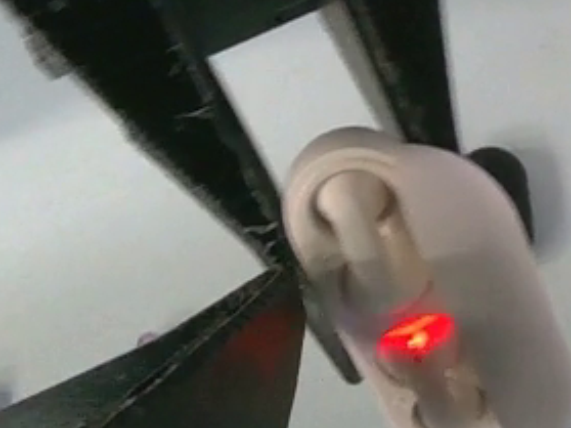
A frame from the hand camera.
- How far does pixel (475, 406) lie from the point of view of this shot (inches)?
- 6.2 inches
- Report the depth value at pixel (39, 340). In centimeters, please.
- 49.4 centimeters
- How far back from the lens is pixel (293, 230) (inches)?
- 6.1 inches
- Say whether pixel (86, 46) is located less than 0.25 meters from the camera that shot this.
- Yes
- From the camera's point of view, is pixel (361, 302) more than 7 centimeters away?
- Yes
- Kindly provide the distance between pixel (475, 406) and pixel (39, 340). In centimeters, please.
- 37.1 centimeters
